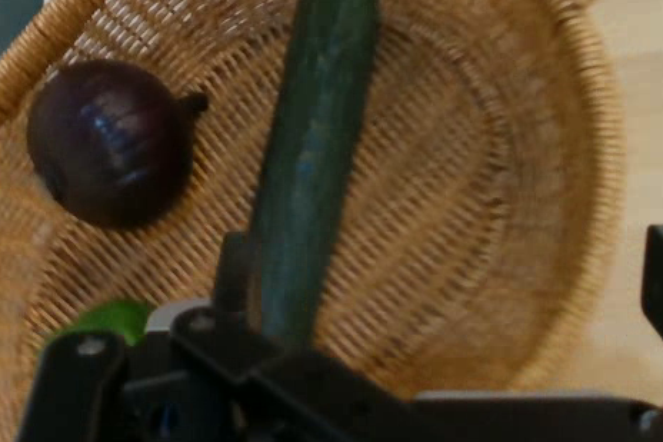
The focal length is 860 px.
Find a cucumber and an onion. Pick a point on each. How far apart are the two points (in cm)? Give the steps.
Cucumber: at (313, 136), depth ≈ 36.3 cm
Onion: at (110, 142), depth ≈ 37.1 cm
Gap in the image plane ≈ 8.7 cm
Depth gap = 37.1 − 36.3 = 0.8 cm
Total distance = √(gap in the image plane² + depth gap²) = √(8.7² + 0.8²) = 8.7 cm
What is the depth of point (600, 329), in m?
0.36
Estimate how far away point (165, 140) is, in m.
0.38
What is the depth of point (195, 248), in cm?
42.4
